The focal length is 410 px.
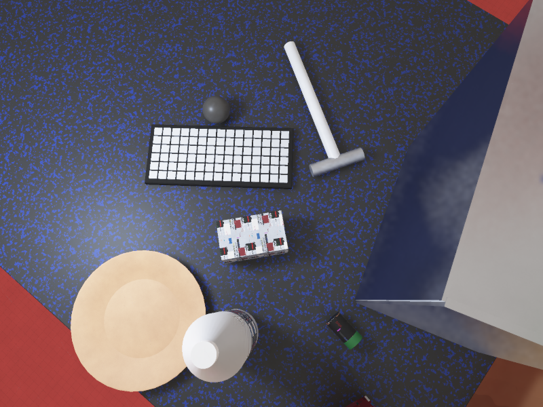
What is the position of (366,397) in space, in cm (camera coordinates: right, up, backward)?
(16.9, -34.5, -71.9)

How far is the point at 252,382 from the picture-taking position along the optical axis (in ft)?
2.45

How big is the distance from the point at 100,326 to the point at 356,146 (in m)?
0.62

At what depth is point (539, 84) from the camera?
392mm

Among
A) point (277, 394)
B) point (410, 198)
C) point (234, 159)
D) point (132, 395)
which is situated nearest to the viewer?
point (410, 198)

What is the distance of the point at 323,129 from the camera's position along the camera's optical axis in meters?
0.83

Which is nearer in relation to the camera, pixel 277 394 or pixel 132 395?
pixel 277 394

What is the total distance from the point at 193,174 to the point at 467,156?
1.770 ft

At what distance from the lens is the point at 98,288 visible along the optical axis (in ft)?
2.56

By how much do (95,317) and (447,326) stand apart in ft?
2.03

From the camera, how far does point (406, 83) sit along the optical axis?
876 mm

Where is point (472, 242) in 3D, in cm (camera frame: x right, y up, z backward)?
(17.8, -3.5, -35.9)

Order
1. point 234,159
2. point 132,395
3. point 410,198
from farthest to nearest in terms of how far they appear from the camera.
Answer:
point 132,395 > point 234,159 > point 410,198

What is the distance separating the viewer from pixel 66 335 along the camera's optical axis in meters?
1.53

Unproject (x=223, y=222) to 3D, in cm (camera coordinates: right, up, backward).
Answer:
(-8.9, -3.5, -75.1)

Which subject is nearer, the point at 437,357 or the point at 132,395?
the point at 437,357

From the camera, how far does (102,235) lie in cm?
81.8

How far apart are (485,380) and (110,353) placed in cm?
84.1

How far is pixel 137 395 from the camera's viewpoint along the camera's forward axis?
4.852 ft

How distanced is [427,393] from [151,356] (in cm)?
51.2

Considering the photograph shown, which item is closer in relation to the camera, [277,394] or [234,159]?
[277,394]

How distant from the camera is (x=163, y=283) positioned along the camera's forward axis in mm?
788

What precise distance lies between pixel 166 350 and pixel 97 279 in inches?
7.47
